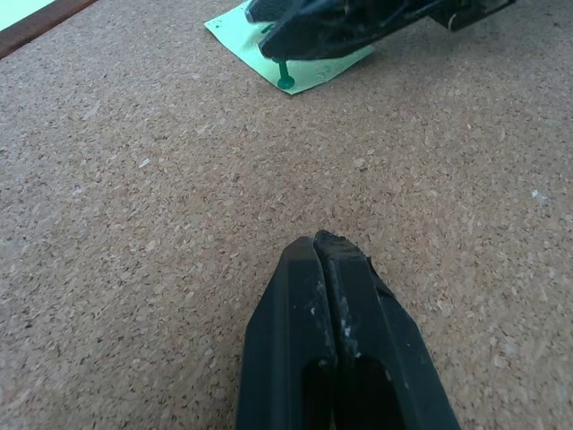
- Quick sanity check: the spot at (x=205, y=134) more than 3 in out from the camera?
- Yes
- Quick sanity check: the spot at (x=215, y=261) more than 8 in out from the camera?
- No
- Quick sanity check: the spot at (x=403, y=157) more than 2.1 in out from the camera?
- Yes
